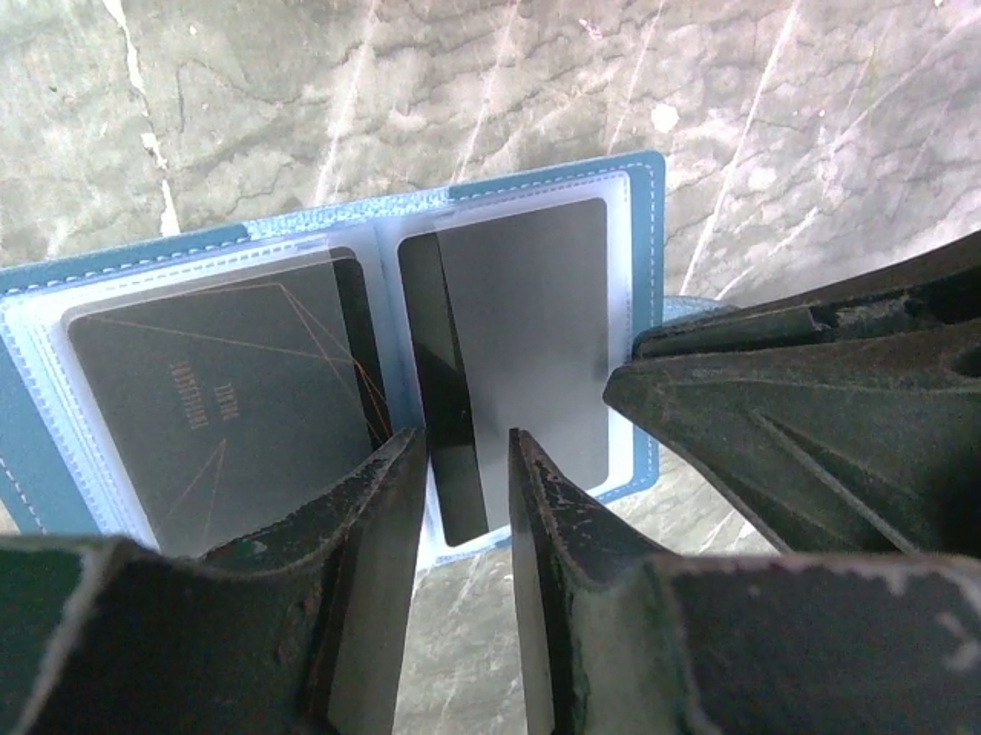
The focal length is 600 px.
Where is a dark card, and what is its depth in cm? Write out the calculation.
Location: (239, 397)
Opposite edges: (116, 440), (379, 374)
Apparent size = √((379 − 116)² + (440 − 374)²) = 271 px
True size ≈ 5.6 cm
Depth = focal length × true size / apparent size = 600 × 5.6 / 271 = 12.4 cm
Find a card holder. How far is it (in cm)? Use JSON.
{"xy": [206, 375], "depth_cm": 12.5}
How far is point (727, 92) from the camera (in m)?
0.156
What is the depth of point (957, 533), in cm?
11.3
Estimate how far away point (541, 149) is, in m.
0.142
